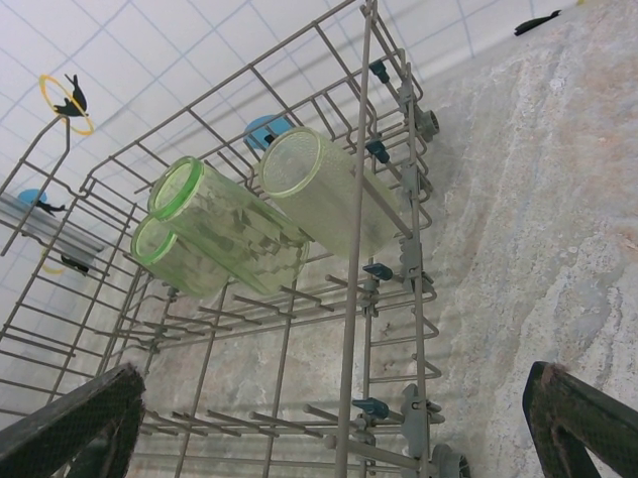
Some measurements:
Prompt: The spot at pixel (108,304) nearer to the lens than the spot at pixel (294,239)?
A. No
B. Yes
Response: A. No

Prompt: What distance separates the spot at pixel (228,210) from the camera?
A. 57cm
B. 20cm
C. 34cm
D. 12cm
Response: C. 34cm

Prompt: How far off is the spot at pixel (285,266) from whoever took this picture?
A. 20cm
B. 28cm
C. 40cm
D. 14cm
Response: C. 40cm

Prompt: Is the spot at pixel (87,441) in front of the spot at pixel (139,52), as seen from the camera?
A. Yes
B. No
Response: A. Yes

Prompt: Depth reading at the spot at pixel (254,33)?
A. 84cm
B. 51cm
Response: B. 51cm

